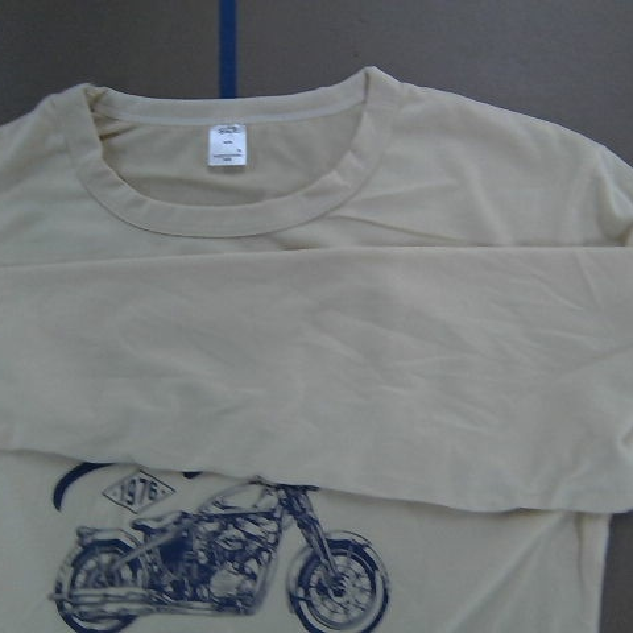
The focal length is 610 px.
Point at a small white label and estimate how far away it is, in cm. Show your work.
Location: (227, 139)
Endpoints: (228, 124), (228, 165)
Size in the image = 165 - 124 = 41 px
Actual size ~ 2.5 cm
Depth = focal length * actual size / size in the image = 610 * 2.5 / 41 = 37.2 cm
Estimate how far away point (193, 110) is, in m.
0.352
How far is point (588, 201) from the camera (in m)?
0.328
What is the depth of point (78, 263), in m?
0.343
